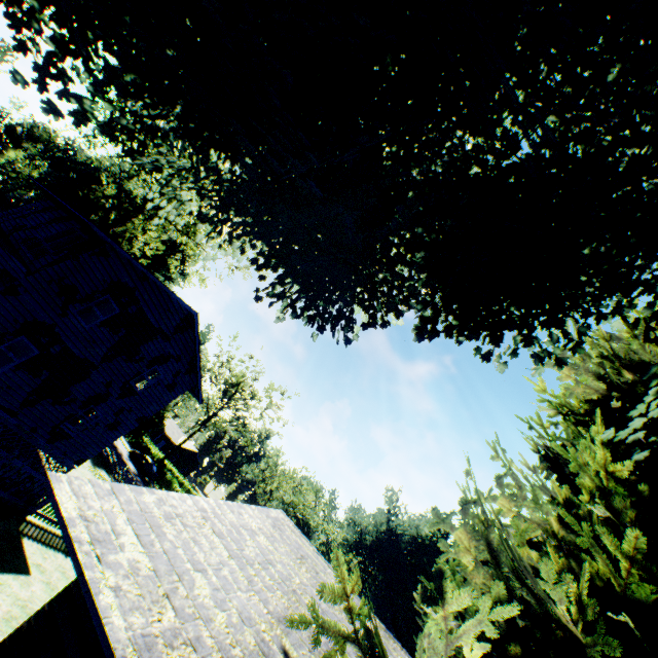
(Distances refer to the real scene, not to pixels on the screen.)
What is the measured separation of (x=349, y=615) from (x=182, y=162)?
15528 mm

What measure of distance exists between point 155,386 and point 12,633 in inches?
646

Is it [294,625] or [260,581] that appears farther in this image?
[260,581]

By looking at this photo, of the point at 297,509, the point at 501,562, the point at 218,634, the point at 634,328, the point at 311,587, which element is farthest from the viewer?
the point at 297,509

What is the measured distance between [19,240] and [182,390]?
11073 millimetres

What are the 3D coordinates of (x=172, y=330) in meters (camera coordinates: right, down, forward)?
(-8.82, 0.09, 18.52)

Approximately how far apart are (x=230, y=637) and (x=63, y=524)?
93.9 inches

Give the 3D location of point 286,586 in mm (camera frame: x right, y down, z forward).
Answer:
(-775, 4675, 5973)

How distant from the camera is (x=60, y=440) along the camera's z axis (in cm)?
1659

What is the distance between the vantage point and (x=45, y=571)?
11.7 meters

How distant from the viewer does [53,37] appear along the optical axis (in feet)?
36.1

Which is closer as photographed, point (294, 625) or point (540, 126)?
point (540, 126)

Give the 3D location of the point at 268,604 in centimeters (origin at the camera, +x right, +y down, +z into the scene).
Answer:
(-94, 428, 512)

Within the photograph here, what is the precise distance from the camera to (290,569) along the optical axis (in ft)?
22.0

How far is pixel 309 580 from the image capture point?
6906 mm

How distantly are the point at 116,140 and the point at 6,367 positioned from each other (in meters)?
31.1

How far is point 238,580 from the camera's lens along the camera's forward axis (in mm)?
5074

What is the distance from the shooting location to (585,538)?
4883mm

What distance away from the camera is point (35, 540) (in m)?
12.4

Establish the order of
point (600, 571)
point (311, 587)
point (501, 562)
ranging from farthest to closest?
point (311, 587)
point (501, 562)
point (600, 571)

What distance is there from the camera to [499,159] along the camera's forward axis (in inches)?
290

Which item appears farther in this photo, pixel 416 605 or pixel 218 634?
pixel 416 605

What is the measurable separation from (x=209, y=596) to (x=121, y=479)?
2993 cm
